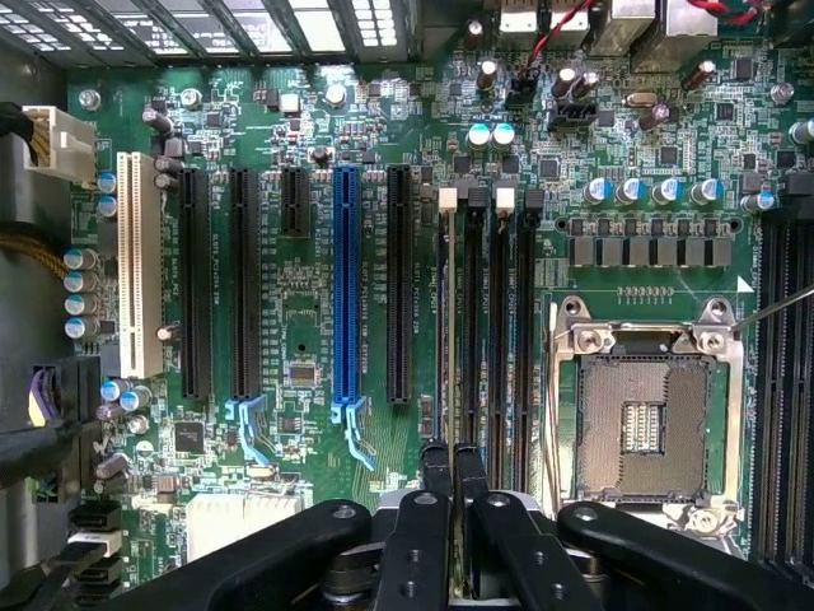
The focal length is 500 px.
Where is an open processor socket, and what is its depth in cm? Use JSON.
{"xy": [642, 427], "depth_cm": 19.5}
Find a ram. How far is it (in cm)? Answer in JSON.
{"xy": [447, 325], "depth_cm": 19.5}
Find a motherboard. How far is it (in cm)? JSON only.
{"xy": [307, 275], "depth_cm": 20.0}
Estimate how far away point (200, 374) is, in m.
0.197
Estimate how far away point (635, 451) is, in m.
0.195
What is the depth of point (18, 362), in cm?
18.6
